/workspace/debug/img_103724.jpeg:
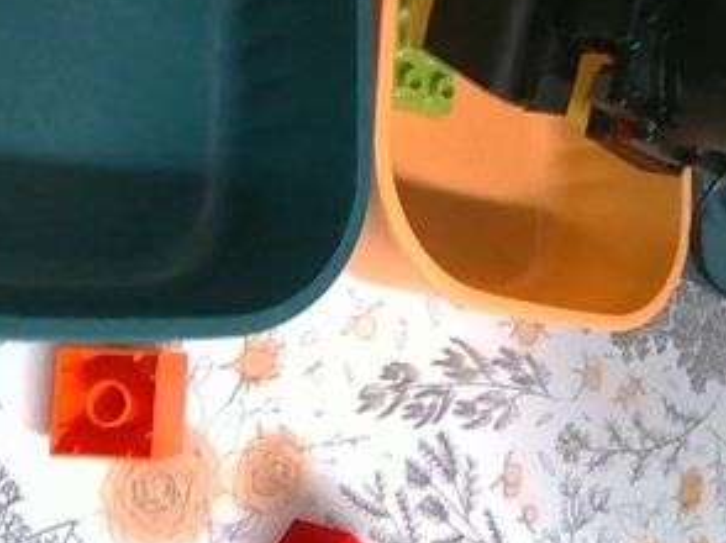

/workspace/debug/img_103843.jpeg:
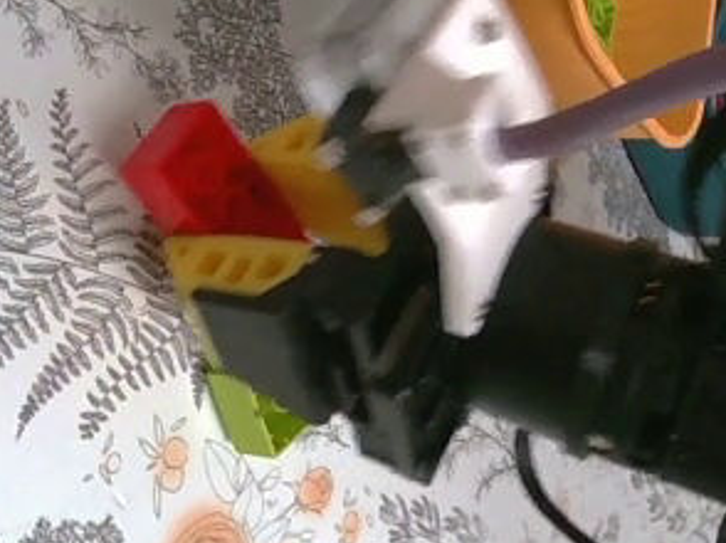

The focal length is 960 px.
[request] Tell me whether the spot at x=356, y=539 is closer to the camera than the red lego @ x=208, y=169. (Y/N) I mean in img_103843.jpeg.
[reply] N.
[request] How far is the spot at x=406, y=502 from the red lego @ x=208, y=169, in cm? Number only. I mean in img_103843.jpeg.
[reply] 19.4
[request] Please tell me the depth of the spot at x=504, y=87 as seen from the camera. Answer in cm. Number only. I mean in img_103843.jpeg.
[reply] 21.5
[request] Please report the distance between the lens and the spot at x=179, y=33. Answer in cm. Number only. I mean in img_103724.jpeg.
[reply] 31.7
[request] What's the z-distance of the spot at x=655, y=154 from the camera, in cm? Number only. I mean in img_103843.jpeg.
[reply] 58.4
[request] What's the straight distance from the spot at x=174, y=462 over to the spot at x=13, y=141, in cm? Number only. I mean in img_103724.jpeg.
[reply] 11.3
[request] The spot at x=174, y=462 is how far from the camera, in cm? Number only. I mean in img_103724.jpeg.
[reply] 31.3
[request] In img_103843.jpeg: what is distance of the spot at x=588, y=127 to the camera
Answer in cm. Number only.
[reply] 19.7
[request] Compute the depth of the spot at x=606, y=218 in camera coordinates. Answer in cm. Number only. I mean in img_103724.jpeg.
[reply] 41.2
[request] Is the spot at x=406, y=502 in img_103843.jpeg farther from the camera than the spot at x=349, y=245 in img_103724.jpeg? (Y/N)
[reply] Y.
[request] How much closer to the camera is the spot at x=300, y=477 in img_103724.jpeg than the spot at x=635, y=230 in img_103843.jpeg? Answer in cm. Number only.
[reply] 26.6
